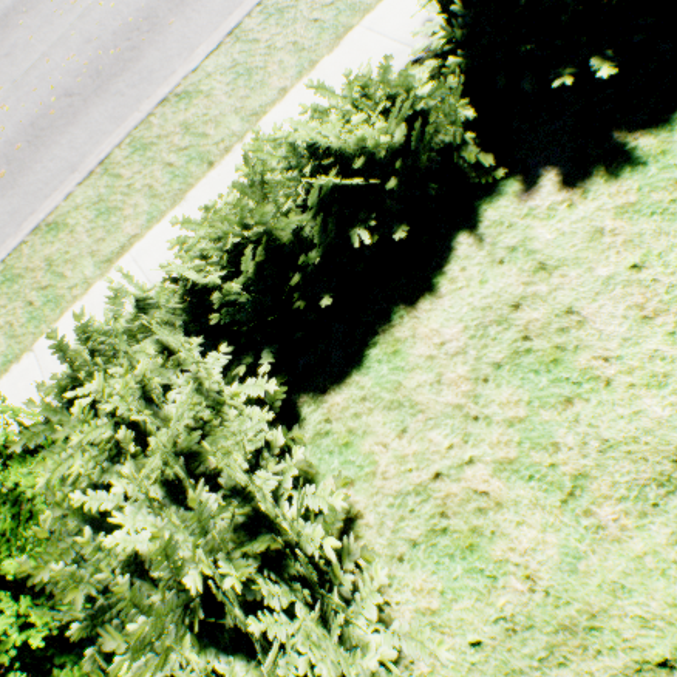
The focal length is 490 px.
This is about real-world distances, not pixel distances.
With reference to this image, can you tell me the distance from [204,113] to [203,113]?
0.10ft

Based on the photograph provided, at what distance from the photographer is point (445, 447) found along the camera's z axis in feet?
13.1

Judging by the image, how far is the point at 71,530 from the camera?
407 cm

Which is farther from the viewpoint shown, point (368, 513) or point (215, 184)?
point (215, 184)

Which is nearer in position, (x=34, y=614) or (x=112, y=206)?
(x=34, y=614)

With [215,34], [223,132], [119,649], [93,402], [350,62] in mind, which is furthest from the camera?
[215,34]

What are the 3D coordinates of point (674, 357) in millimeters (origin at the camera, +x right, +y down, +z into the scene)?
(2342, 127, 3674)

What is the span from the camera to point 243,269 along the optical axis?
4.15 m

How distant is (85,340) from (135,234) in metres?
2.43

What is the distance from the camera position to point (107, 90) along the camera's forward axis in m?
7.92

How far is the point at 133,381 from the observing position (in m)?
3.76

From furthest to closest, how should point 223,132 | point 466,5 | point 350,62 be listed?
point 223,132, point 350,62, point 466,5

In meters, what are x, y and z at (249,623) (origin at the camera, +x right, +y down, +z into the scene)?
(-0.55, 1.71, 3.00)

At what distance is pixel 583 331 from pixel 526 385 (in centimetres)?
60

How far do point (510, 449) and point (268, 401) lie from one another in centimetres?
197

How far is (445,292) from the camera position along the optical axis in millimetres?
4456

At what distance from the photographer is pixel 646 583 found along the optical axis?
3283 mm

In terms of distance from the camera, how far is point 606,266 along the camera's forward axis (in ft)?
13.3

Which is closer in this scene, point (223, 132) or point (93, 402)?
point (93, 402)

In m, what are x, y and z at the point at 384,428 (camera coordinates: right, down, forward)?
(0.37, 0.75, 4.21)

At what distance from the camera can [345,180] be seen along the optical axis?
14.7 ft

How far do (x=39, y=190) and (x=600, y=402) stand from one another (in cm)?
825

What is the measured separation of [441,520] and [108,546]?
2.34m
